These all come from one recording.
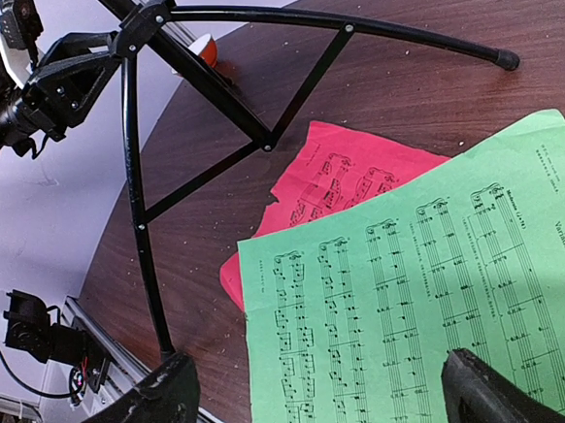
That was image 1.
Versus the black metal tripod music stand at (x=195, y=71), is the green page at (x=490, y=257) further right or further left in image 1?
right
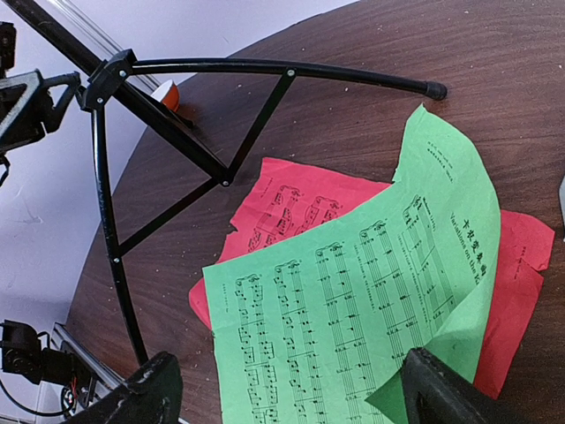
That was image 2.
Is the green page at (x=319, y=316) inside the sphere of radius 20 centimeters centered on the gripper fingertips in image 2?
yep
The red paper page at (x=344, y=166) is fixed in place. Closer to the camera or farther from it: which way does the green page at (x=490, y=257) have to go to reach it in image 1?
farther
